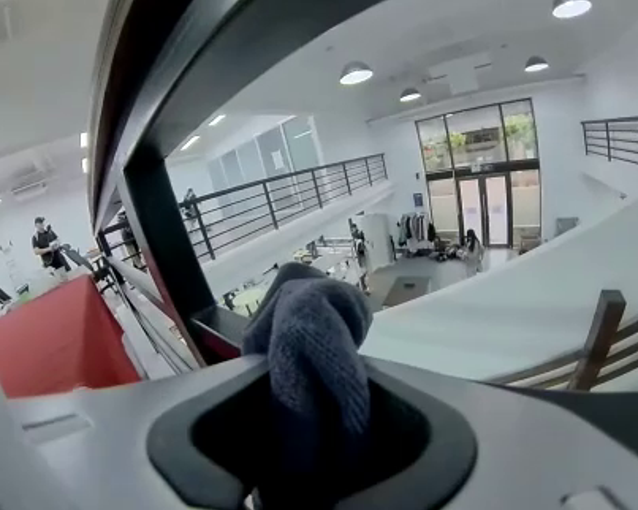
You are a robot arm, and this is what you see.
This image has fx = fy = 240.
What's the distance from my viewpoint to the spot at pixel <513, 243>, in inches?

243.1 in

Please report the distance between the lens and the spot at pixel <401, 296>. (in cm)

493.4 cm

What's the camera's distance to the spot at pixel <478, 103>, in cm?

509.4 cm

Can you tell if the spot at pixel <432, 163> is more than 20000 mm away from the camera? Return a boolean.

false

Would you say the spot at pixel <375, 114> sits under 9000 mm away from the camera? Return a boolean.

true

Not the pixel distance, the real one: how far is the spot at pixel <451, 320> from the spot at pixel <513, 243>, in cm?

673.0 cm

